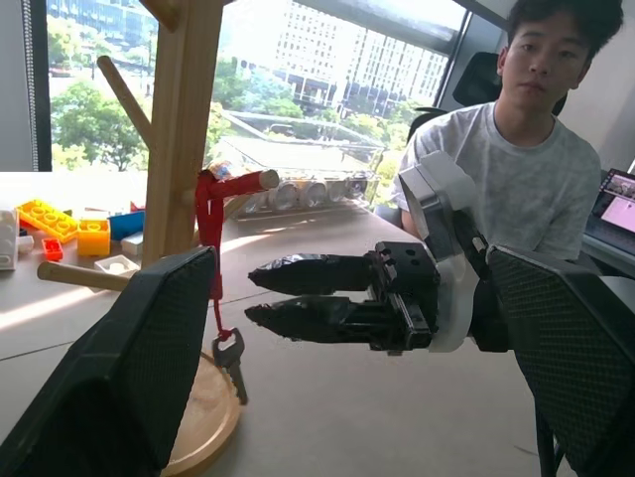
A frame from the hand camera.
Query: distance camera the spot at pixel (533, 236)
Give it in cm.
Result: The spot at pixel (533, 236) sits about 85.5 cm away.
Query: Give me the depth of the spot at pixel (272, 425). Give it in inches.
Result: Maybe 11.9 in.
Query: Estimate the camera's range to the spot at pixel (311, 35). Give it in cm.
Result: Maybe 101.5 cm.
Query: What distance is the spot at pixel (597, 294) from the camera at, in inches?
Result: Approximately 2.7 in.
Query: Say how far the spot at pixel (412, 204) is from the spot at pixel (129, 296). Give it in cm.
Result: Close to 19.4 cm.
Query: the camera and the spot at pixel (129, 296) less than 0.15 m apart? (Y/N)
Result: Y.
